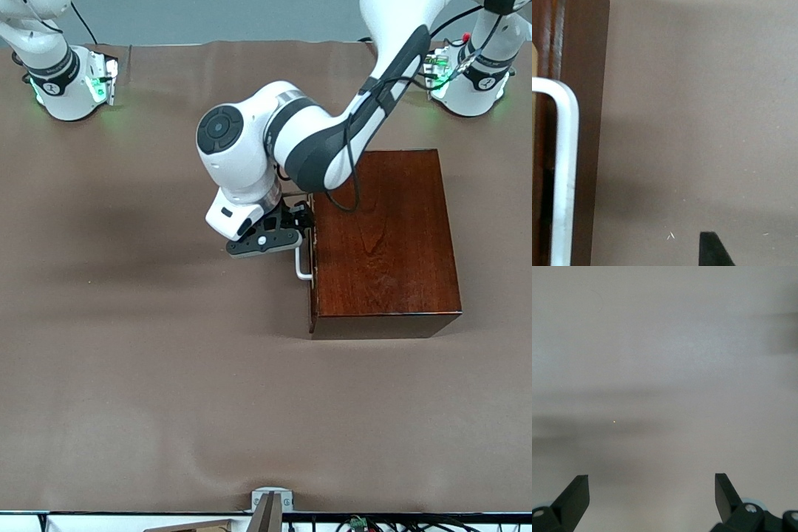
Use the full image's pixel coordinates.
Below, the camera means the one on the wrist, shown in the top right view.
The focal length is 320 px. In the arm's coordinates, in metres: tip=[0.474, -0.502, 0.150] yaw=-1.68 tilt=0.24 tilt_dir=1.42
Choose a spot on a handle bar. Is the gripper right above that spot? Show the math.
Handle bar: pixel (565, 190)
Spot straight below the gripper: (653, 176)
Error right in the picture: about -0.022 m
Error up in the picture: about 0.029 m (measured parallel to the ground, though from here the point appears below the landing spot)
Picture right, in the arm's axes = (cos(yaw), sin(yaw)) = (cos(-1.68), sin(-1.68)) = (-0.109, -0.994)
Picture up, in the arm's axes = (-sin(yaw), cos(yaw)) = (0.994, -0.109)
Move = error right * picture right + error up * picture up = -0.022 * (-0.109, -0.994) + 0.029 * (0.994, -0.109) = (0.031, 0.019) m
New position = tip + move = (0.474, -0.502) + (0.031, 0.019) = (0.505, -0.483) m
Distance to move = sqrt(0.031^2 + 0.019^2) = 0.036 m
Lined up (within 0.02 m)? 0.036 >= 0.02, so no
